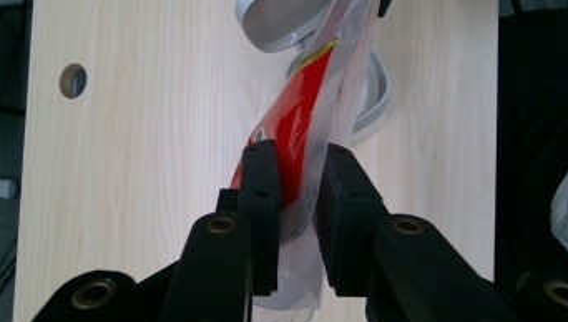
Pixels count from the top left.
* **depth reading for the surface at [309, 25] (meters):** 0.294
* **farther from camera (the surface at [548, 72] vs the surface at [24, 93]):** surface at [24, 93]
* **the surface at [557, 118] observed depth (meters):** 0.398
* **distance camera to the surface at [37, 180] (meters):** 0.496
* **the surface at [460, 143] camera distance (meters):** 0.356
* **the surface at [246, 32] camera depth (meters):** 0.256
